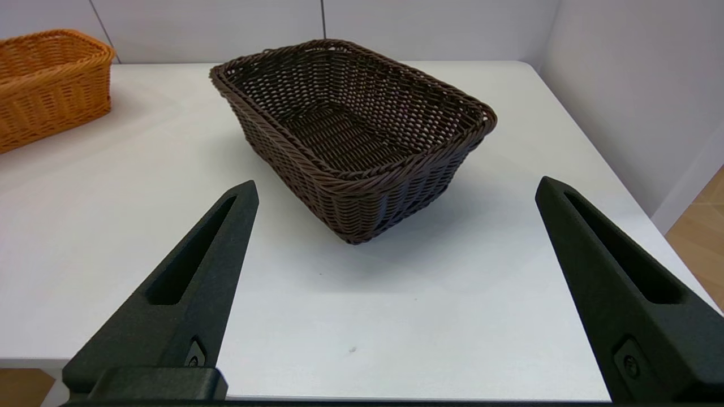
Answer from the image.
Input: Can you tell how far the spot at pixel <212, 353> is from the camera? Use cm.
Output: about 8.5 cm
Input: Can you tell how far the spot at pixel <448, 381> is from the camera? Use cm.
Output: about 24.0 cm
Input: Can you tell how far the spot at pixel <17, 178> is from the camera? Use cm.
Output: about 42.3 cm
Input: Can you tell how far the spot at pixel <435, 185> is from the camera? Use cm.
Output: about 33.3 cm
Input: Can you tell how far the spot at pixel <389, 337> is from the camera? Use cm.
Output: about 26.4 cm
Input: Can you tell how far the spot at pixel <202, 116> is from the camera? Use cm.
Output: about 52.0 cm
